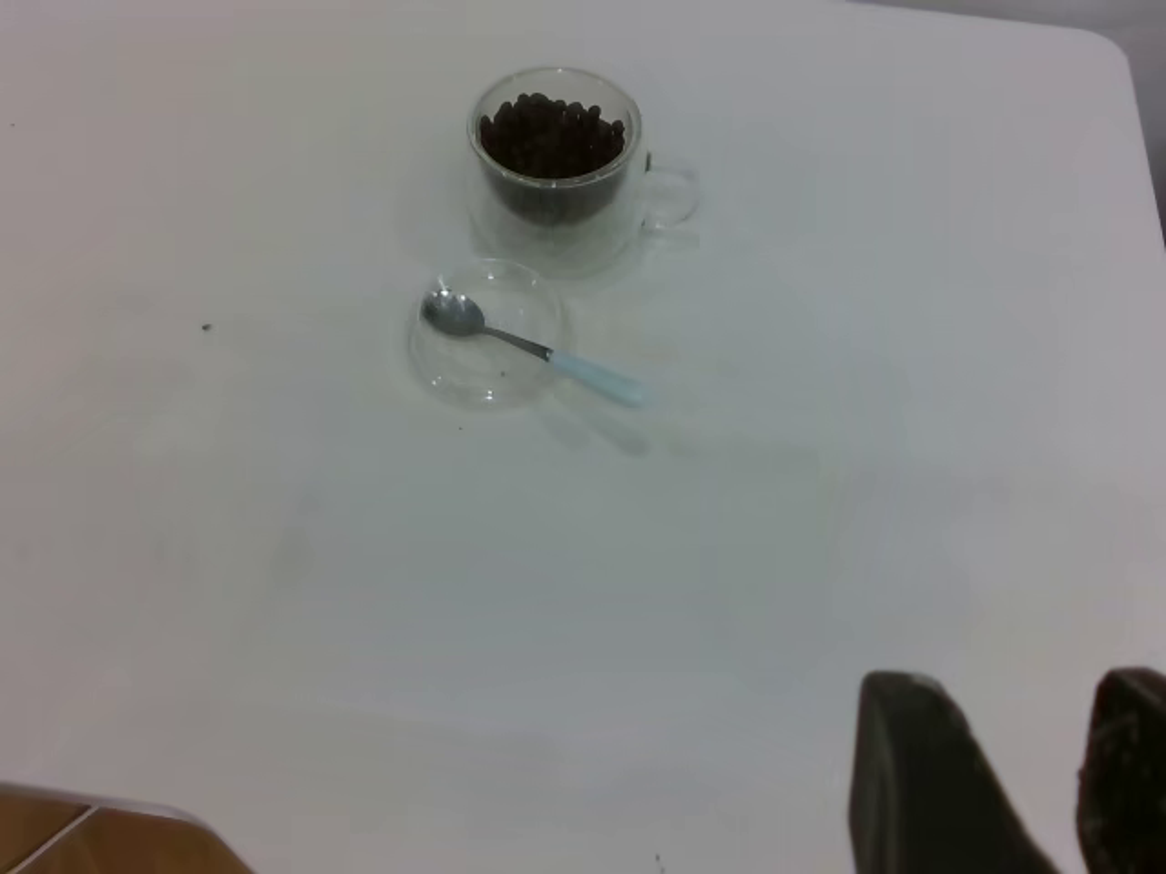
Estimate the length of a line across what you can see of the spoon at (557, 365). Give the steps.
Actual size ~ 12.8 cm
Edges: (423, 299), (638, 406)
Size in the image = sqrt((638 - 423)**2 + (406 - 299)**2) = 240 px
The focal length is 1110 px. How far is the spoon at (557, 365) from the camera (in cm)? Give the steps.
Distance from the camera = focal length * actual size / size in the image = 1110 * 12.8 / 240 = 59.2 cm
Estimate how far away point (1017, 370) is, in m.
0.572
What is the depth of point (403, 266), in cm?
60.0
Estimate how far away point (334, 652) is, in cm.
48.6
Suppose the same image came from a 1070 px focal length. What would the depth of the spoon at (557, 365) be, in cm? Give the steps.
Distance from the camera = focal length * actual size / size in the image = 1070 * 12.8 / 240 = 57.1 cm
